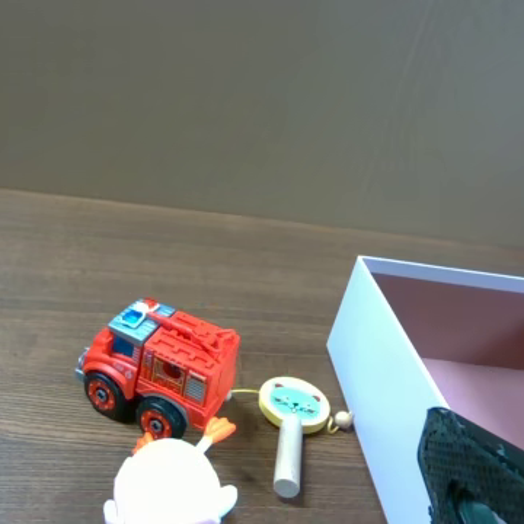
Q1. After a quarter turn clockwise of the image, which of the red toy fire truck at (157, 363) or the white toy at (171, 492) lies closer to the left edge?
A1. The white toy.

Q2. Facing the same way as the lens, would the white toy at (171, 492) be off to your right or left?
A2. Left.

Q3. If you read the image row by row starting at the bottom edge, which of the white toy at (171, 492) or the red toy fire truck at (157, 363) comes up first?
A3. The white toy.

